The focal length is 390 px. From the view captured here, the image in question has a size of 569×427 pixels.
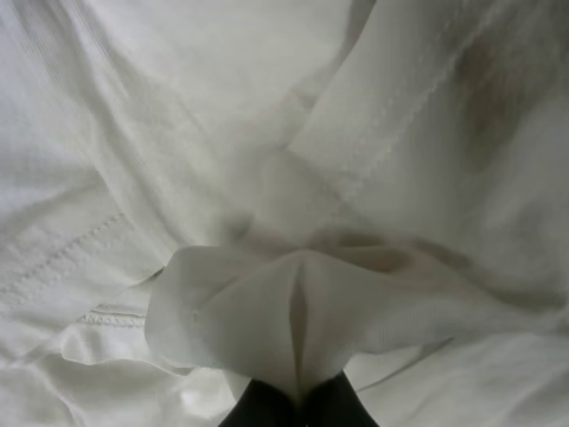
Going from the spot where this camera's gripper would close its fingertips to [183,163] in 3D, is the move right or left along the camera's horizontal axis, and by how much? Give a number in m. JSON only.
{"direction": "left", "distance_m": 0.033}

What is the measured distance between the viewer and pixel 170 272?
11.8 cm

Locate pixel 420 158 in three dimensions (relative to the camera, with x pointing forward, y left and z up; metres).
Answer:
(0.114, -0.041, 0.017)

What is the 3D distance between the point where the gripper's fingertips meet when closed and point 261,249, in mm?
35

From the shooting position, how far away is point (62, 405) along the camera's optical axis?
0.563 ft

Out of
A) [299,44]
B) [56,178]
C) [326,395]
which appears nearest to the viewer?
[326,395]

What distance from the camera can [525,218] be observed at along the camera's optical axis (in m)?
0.123

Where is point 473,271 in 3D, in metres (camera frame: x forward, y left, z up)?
(0.127, -0.064, -0.020)

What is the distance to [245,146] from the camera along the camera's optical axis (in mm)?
113

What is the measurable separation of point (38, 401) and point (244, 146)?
0.151 metres

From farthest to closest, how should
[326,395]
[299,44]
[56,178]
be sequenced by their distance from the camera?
[56,178] → [299,44] → [326,395]

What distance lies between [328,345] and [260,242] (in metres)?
0.042

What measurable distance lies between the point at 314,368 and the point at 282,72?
0.076 m

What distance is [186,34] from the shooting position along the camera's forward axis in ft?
0.337

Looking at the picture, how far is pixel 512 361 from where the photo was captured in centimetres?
14.1

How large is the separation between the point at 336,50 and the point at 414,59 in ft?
0.069

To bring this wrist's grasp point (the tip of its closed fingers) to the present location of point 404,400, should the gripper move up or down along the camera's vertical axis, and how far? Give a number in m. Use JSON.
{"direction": "down", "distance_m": 0.036}

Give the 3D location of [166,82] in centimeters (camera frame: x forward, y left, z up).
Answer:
(10.8, 3.2, 3.6)

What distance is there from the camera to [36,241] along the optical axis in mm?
123

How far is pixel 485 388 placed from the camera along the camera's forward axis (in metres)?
0.142

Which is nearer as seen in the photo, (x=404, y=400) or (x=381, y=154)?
(x=381, y=154)

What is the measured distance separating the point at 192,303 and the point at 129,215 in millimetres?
32

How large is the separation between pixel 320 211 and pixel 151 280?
6.1 cm

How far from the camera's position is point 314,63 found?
10.6 centimetres

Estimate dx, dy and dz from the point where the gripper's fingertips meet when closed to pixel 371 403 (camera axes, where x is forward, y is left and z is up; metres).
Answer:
(0.045, -0.028, -0.036)

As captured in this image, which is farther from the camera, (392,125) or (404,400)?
(404,400)

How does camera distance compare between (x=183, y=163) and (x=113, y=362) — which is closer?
(x=183, y=163)
